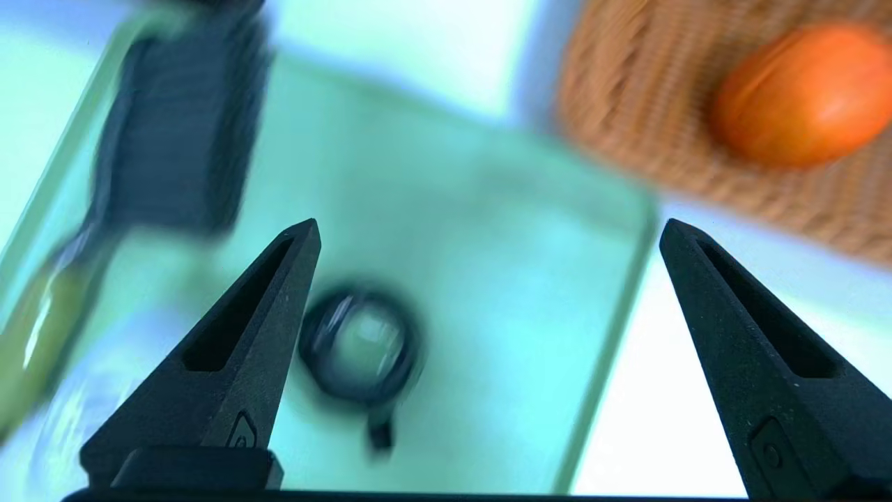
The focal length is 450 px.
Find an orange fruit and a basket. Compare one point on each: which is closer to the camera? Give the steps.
Orange fruit: at (802, 93), depth ≈ 21.7 cm
Basket: at (628, 125), depth ≈ 28.8 cm
Comparison: 21.7 < 28.8
Closer: orange fruit
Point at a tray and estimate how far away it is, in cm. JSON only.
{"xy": [488, 175], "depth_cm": 29.5}
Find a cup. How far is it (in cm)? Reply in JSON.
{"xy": [359, 346], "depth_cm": 28.3}
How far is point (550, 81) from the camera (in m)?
0.30
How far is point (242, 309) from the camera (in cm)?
8.8
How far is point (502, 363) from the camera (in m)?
0.28
